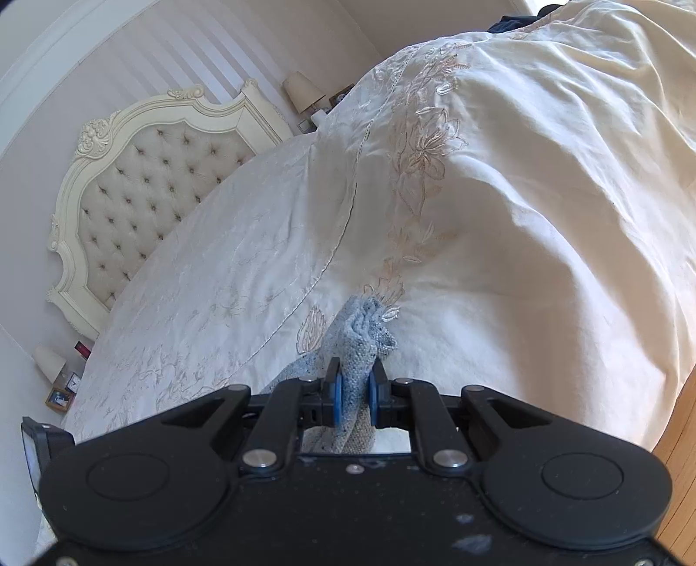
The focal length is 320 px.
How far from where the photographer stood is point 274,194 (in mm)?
880

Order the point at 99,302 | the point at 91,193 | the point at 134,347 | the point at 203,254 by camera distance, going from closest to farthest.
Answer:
1. the point at 134,347
2. the point at 203,254
3. the point at 91,193
4. the point at 99,302

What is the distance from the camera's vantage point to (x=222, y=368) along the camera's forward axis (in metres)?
0.406

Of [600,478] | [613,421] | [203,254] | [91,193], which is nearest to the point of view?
[600,478]

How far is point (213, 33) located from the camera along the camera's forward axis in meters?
1.464

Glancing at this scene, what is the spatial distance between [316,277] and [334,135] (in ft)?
0.804

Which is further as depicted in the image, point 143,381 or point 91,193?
point 91,193

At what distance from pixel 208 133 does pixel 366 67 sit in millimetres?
1197

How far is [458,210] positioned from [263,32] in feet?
7.378

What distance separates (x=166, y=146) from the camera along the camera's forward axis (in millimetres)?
1547

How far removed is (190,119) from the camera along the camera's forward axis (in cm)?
156.7

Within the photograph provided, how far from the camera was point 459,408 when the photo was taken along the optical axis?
3.32 inches

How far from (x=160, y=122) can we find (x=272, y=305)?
1.782 m

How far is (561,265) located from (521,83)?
14.6 cm

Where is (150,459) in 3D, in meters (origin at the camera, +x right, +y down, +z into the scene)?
(-0.041, 0.034, 0.048)

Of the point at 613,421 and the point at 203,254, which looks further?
the point at 203,254

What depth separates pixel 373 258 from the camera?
0.330 metres

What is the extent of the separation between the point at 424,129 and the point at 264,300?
1.085 ft

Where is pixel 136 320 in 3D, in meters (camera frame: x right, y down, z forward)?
(-0.911, 0.136, 1.119)

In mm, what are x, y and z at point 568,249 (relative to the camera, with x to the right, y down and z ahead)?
(125, -23, 164)

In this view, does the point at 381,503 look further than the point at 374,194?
No

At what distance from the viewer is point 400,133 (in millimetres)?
275

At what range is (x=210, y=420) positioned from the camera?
0.221ft
